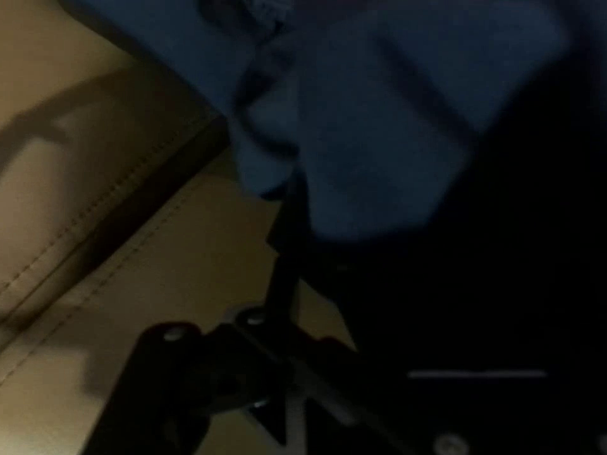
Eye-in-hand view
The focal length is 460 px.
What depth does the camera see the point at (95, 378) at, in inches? 6.2 in
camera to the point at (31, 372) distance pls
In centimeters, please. 15.4 cm
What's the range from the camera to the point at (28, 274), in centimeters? 17.6 cm
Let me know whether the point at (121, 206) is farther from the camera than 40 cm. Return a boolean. false
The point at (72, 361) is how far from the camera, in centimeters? 15.8 cm
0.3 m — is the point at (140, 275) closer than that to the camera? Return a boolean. true
